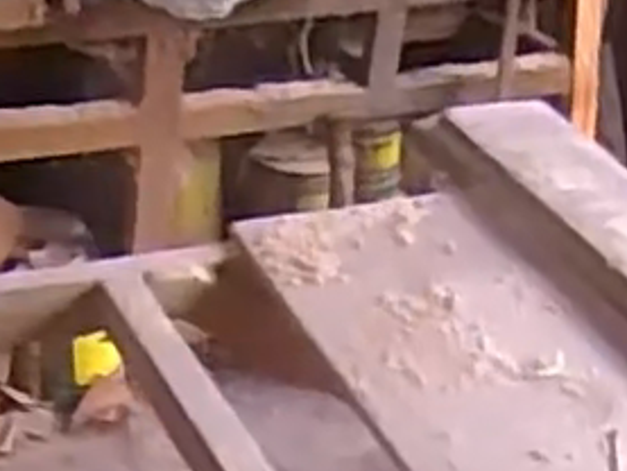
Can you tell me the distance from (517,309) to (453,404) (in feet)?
0.478

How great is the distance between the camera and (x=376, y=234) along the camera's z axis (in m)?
1.256

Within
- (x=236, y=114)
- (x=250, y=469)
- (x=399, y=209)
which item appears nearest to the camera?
(x=250, y=469)

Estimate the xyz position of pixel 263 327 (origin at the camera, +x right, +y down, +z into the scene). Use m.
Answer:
(-0.042, 0.078, 1.208)

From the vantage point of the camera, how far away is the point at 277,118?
7.725 feet

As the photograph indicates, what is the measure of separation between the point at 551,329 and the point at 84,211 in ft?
4.615

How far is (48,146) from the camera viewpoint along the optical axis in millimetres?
2184

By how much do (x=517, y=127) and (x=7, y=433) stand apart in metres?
1.185

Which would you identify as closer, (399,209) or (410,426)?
(410,426)

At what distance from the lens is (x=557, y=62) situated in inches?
97.00

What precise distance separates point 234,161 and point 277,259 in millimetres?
1241

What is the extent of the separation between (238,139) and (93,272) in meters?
1.202

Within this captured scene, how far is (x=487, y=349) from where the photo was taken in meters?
1.101

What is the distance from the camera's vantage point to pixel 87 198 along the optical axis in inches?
93.35

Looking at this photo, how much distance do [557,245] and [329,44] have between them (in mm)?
1137

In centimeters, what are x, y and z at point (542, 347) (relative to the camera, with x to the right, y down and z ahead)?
(17.6, 8.7, 110.3)

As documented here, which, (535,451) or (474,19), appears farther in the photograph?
(474,19)

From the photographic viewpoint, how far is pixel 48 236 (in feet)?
7.906

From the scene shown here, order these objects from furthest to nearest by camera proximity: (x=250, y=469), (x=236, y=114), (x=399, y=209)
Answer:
(x=236, y=114), (x=399, y=209), (x=250, y=469)

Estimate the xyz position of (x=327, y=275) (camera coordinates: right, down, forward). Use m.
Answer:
(0.011, 0.033, 1.190)

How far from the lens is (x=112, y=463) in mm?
2275

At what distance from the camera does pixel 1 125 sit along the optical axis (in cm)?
220.1

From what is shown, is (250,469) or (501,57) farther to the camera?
(501,57)
